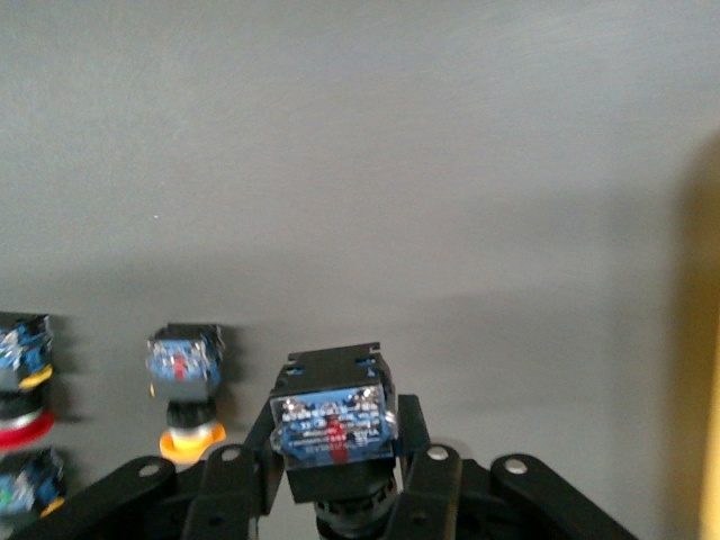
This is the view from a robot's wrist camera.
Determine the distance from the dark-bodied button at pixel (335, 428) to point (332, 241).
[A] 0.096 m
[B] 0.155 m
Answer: [B] 0.155 m
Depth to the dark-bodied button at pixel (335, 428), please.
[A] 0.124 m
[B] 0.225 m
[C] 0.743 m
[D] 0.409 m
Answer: [A] 0.124 m
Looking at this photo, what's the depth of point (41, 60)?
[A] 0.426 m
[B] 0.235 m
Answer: [B] 0.235 m
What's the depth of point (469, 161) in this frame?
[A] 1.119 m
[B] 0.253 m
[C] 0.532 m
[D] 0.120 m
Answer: [B] 0.253 m
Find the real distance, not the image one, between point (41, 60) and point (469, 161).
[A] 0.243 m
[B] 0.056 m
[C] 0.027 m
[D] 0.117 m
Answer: [A] 0.243 m
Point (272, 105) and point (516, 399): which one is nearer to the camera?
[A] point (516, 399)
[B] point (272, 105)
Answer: [B] point (272, 105)
